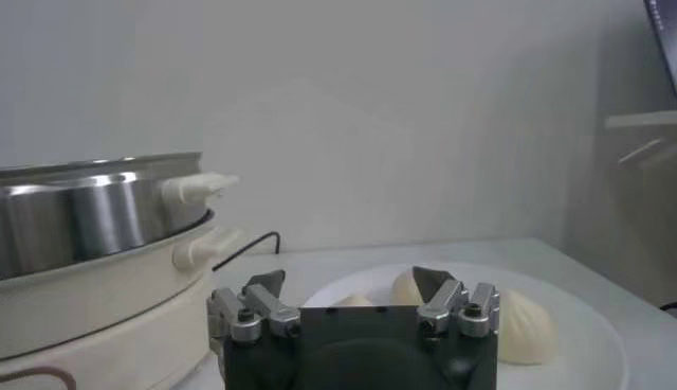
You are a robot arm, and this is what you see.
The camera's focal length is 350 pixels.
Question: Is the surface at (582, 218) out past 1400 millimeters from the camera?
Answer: No.

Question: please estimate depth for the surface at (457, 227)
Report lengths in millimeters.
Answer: Looks like 689 millimeters.

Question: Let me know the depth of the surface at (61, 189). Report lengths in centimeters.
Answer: Its depth is about 25.4 centimeters.

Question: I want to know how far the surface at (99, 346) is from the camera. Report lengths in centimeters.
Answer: Maybe 27.3 centimeters.

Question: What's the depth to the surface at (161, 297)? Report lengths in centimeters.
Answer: Maybe 31.5 centimeters.

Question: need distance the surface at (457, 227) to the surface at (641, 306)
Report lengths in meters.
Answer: About 0.316 meters apart.

